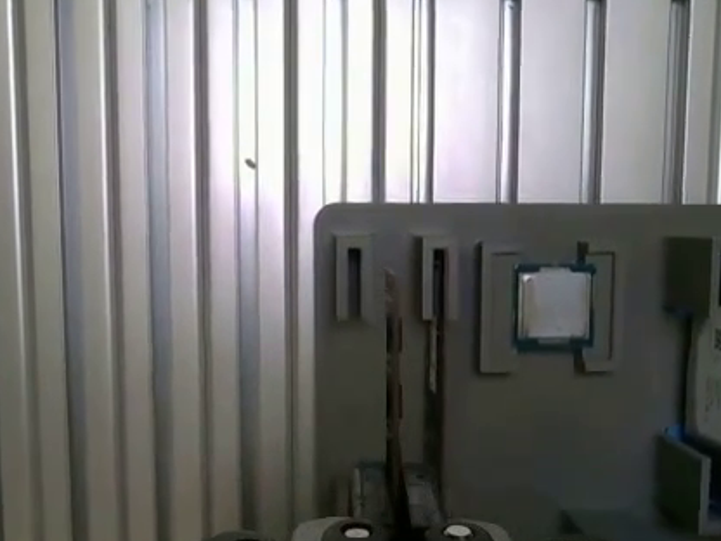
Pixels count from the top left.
### Estimate, in the real 3D scene, the distance from the spot at (706, 444) to the spot at (536, 321). Use m. A rough figure will do. Digits only.
0.09

### Camera-to-spot at (706, 444) range? Use m. A rough figure will do. Digits only.
0.30

### The spot at (200, 195) to the spot at (661, 373), how far? Use m. A rough figure will do. Digits only.
0.23

### Estimate the camera's range to the spot at (631, 94). Use m. A rough figure will do. Digits only.
0.32

### Is the spot at (200, 195) nearer than 0.18 metres to the camera or not? Write 1 for yes and 0 for no.
0

